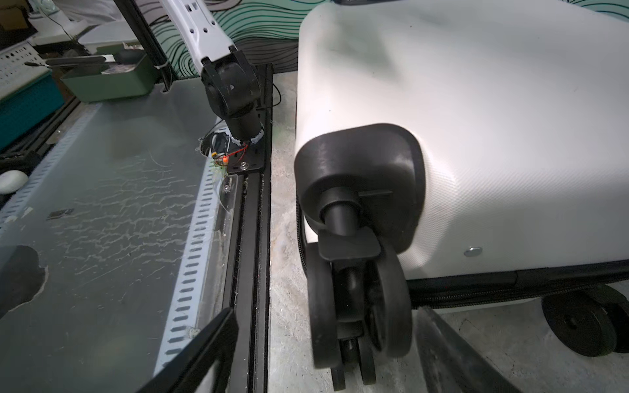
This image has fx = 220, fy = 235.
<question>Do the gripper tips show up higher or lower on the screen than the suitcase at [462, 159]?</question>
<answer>In the image, the gripper tips appear lower than the suitcase at [462, 159].</answer>
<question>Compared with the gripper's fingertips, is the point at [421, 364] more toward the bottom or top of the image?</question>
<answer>The point at [421, 364] is nearer the bottom of the image than the gripper's fingertips.</answer>
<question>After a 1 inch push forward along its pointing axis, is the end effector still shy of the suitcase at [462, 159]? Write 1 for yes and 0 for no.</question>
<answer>1</answer>
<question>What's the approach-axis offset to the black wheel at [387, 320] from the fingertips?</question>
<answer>Approx. 1.1 centimetres.</answer>
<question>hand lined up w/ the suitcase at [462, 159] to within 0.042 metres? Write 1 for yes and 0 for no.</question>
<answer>0</answer>
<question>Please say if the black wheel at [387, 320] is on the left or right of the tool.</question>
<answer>Right, I think.</answer>
